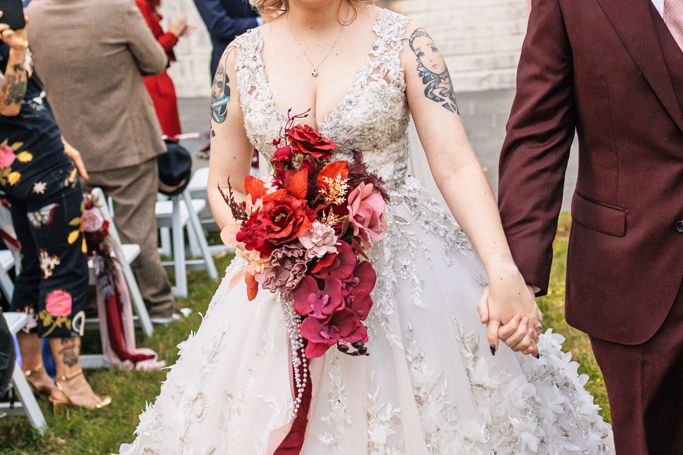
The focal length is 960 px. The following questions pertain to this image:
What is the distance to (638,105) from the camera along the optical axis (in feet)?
8.15

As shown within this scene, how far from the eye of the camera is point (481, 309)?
278 centimetres

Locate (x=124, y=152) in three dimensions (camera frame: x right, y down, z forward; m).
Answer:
(-1.41, -0.49, 6.23)

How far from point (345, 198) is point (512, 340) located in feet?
2.04

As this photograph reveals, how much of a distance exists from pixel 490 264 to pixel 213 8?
624 centimetres

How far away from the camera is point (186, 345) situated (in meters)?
3.44

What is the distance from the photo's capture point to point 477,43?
16961 mm

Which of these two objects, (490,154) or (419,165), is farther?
(490,154)

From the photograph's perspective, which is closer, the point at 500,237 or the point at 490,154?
the point at 500,237

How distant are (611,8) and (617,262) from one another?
69cm

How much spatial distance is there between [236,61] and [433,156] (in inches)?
31.0

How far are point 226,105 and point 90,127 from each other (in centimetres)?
311

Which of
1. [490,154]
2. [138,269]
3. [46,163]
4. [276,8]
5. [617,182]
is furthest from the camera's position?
[490,154]

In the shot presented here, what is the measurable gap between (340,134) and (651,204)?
41.8 inches

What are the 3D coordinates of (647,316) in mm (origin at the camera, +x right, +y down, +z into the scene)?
(826, 240, 2590)

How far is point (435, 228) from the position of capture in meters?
3.33

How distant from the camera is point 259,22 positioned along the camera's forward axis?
8532mm

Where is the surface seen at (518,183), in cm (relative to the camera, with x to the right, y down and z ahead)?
(50, -12, 271)

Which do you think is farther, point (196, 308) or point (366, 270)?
point (196, 308)

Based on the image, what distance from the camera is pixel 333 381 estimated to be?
3001 mm

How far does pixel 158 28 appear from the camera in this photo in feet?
28.5

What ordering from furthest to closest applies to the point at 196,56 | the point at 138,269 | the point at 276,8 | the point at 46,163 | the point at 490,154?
the point at 196,56, the point at 490,154, the point at 138,269, the point at 46,163, the point at 276,8

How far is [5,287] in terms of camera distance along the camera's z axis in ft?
18.4
